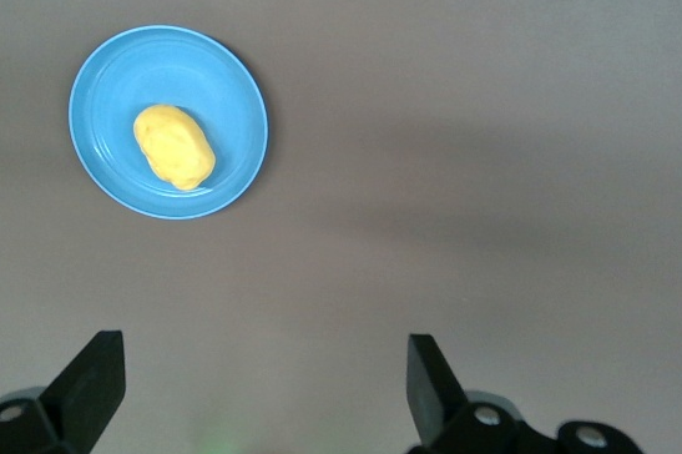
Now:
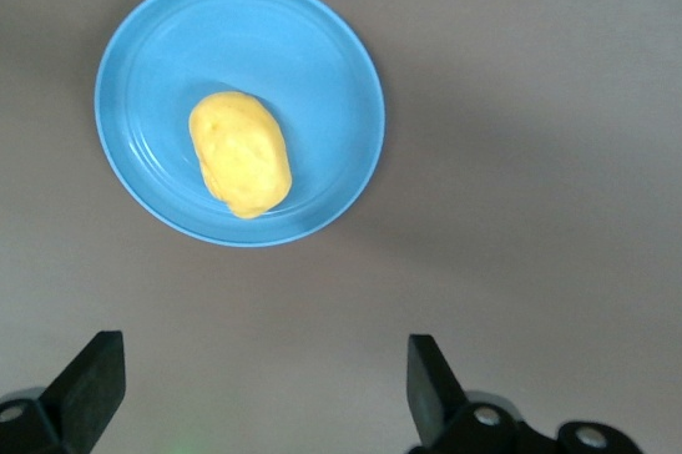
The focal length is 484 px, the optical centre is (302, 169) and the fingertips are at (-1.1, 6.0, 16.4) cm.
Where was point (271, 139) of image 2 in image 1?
[187, 128]
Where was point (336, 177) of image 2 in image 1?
[246, 151]
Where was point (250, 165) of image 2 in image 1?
[176, 148]
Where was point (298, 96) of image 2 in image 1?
[205, 100]
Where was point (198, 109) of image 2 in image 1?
[136, 119]
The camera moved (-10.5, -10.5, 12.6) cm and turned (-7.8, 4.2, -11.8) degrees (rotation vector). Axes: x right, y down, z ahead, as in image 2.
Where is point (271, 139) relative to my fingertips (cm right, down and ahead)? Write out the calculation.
Match in image 1: (187, 128)
Lens distortion: small
Corrected for the turn = (187, 128) rotated by (7.8, -4.2, 11.8) degrees = (164, 32)
Parallax in x = 164 - 271 = -107 px
Pixels from centre = 164 - 302 = -138 px
Depth = (focal length × move right - pixels from centre × move ahead) / parallax = (484 × (-10.5) - (-138) × 12.6) / (-107) = (-5082 - (-1738.8)) / (-107) = -3343.2 / (-107) = 31.2 cm
Right of the camera = (x - centre x) × depth / focal length = (271 - 302) × 31.2 / 484 = -2.0 cm
Down from the camera = (y - centre y) × depth / focal length = (139 - 169) × 31.2 / 484 = -1.9 cm
From the fingertips = (right, down, depth) - fingertips = (-2.0, -1.9, 31.2) - (-1.1, 6.0, 16.4) = (-0.9, -7.9, 14.8) cm
Between the fingers? no
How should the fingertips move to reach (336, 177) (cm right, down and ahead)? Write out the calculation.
Match in image 1: (246, 151)
Lens distortion: small
Corrected for the turn = (246, 151) rotated by (7.8, -4.2, 11.8) degrees = (221, 69)
Parallax in x = 221 - 336 = -115 px
Pixels from centre = 221 - 302 = -81 px
Depth = (focal length × move right - pixels from centre × move ahead) / parallax = (484 × (-10.5) - (-81) × 12.6) / (-115) = (-5082 - (-1020.6)) / (-115) = -4061.4 / (-115) = 35.3 cm
Right of the camera = (x - centre x) × depth / focal length = (336 - 302) × 35.3 / 484 = 2.5 cm
Down from the camera = (y - centre y) × depth / focal length = (177 - 169) × 35.3 / 484 = 0.6 cm
From the fingertips = (right, down, depth) - fingertips = (2.5, 0.6, 35.3) - (-1.1, 6.0, 16.4) = (3.6, -5.4, 18.9) cm
Between the fingers? no
